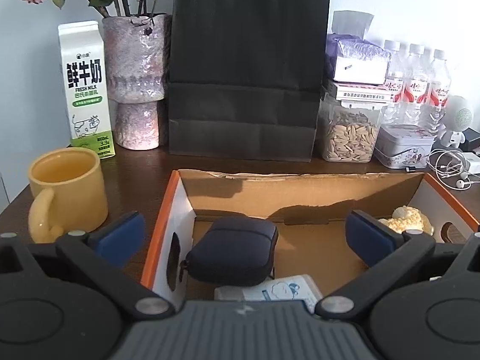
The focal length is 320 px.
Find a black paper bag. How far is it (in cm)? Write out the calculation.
Pixel: (248, 65)
Edge pixels: (170, 56), (324, 69)
Size in the image = √((324 − 170)² + (69 − 56)²) = 155 px
Real size ≈ 25.6 cm
Depth = focal length × real size / size in the image = 320 × 25.6 / 155 = 52.9 cm
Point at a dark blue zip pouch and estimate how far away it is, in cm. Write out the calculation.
Pixel: (233, 249)
Edge pixels: (193, 246), (274, 257)
Size in the image = √((274 − 193)² + (257 − 246)²) = 82 px
Real size ≈ 7.1 cm
Depth = focal length × real size / size in the image = 320 × 7.1 / 82 = 27.7 cm
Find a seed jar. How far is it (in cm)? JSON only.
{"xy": [349, 128], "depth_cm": 53.9}
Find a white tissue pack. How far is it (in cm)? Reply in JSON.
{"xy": [273, 289], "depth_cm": 23.4}
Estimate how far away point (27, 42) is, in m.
0.584
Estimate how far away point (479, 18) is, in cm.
57.0
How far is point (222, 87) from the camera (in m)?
0.524
